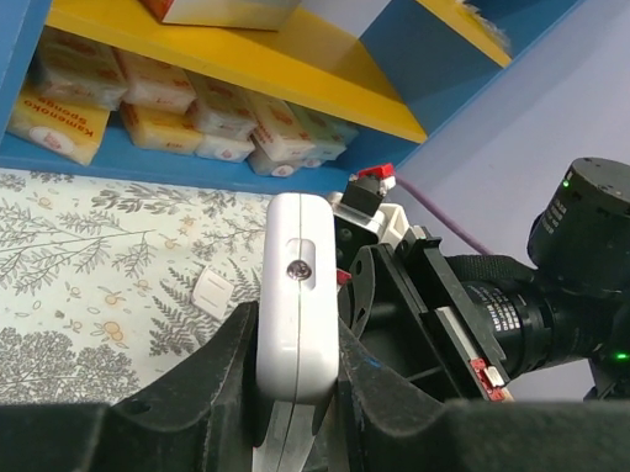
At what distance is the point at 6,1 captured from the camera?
0.300 meters

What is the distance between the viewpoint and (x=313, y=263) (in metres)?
0.106

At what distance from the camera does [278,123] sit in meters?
0.566

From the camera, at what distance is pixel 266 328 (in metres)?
0.098

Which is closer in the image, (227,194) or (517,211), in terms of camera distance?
(227,194)

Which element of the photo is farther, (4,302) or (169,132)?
(169,132)

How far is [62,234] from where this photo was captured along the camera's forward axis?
1.201 ft

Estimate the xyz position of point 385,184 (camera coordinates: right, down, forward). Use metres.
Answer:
(0.043, -0.032, 0.303)

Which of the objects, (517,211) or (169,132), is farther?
(517,211)

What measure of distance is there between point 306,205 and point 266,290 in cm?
2.4

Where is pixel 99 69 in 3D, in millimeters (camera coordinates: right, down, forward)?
(-184, -141, 410)

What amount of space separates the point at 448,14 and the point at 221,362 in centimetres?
46.7

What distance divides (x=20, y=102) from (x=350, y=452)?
15.59 inches

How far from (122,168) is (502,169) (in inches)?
22.16

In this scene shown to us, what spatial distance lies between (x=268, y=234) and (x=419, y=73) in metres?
0.623

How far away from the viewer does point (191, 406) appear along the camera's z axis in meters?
0.074

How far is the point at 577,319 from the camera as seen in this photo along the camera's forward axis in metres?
0.262

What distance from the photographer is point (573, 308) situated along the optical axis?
26.2cm

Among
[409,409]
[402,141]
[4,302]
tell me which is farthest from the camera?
[402,141]

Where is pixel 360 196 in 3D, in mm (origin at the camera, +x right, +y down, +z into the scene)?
(27, -23, 294)

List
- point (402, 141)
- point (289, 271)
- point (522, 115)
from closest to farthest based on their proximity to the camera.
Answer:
point (289, 271) → point (402, 141) → point (522, 115)

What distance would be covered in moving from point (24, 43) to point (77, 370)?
0.690 feet

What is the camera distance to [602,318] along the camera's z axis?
269mm
